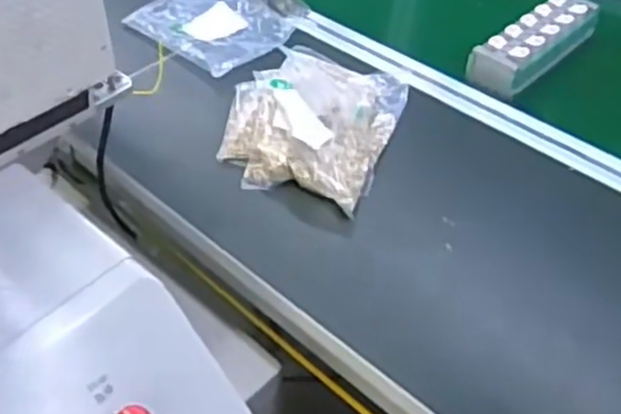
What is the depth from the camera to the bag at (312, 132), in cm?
71.1
